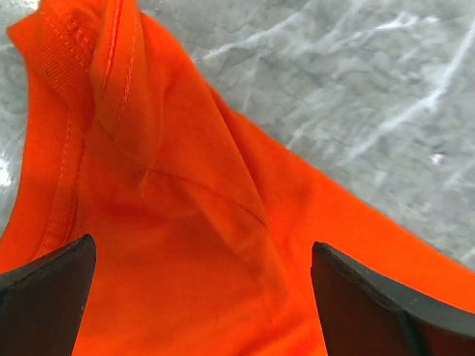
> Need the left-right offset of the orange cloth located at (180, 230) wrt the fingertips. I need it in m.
Left: 0.014m.
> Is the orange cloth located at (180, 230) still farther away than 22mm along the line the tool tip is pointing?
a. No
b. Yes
b
